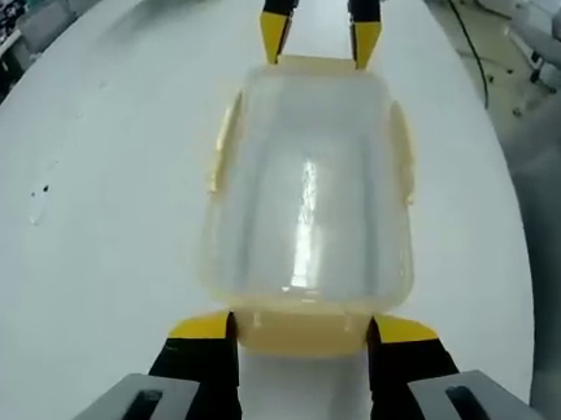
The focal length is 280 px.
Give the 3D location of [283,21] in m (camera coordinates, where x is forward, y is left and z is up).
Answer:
(0.169, 0.000, 0.139)

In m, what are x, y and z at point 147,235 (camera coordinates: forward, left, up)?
(0.237, 0.125, -0.026)

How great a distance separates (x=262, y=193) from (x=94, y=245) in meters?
0.188

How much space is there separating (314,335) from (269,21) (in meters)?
0.205

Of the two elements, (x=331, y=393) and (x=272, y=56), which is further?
(x=272, y=56)

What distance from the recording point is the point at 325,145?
0.235m

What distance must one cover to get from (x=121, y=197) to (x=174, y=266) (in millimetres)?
104

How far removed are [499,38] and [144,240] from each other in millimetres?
3157

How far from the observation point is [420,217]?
223mm

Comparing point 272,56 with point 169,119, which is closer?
point 272,56

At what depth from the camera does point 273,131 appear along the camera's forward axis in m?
0.241

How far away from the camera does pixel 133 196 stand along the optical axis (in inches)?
10.15

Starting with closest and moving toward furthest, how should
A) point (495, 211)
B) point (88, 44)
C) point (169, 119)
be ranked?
point (495, 211)
point (169, 119)
point (88, 44)

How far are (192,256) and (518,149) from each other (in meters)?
0.382

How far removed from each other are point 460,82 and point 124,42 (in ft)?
2.088

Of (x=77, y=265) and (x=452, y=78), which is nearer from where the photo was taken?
(x=77, y=265)

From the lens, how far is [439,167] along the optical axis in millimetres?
242

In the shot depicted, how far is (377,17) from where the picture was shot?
15.6cm

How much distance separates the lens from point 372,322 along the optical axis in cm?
10.2

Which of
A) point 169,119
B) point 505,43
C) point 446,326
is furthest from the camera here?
point 505,43

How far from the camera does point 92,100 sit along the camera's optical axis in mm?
348

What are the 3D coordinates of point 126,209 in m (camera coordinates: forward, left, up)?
(0.252, 0.158, -0.002)

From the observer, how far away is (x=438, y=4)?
1.899 m
